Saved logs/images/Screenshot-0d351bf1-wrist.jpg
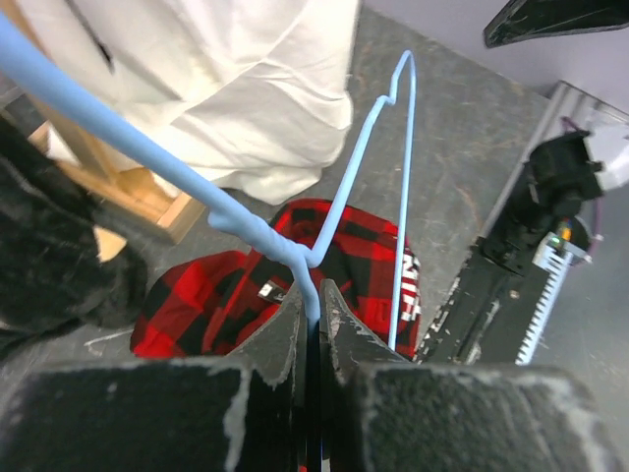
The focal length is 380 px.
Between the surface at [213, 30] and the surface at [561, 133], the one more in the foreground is the surface at [213, 30].
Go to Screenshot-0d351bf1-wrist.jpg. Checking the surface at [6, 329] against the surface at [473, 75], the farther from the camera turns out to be the surface at [473, 75].
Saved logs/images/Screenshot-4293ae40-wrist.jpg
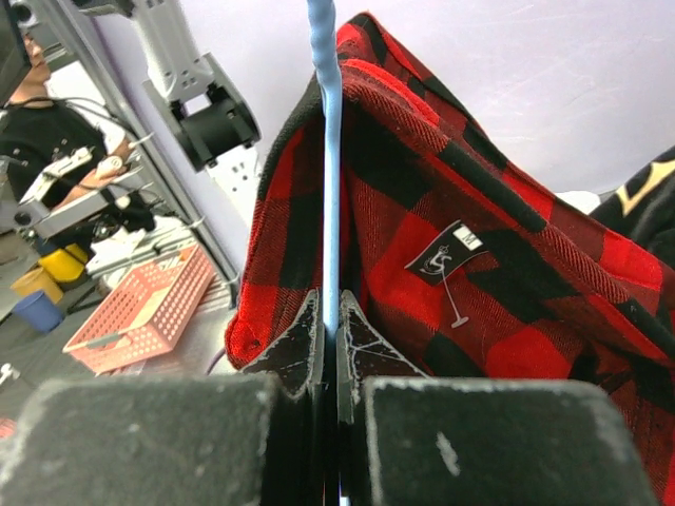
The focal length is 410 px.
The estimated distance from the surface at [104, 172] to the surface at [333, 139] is 746 millimeters.
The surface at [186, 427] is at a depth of 32 millimeters.
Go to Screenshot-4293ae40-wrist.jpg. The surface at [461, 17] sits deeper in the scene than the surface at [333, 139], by 504 millimeters.
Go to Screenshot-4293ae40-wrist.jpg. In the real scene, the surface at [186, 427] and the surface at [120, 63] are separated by 763 millimeters, point to point.
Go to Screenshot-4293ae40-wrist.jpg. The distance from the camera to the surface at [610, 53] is 641 millimeters.
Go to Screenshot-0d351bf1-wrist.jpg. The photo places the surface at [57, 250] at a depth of 379 millimeters.
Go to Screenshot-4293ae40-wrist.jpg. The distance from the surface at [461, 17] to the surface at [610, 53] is 246 millimeters.
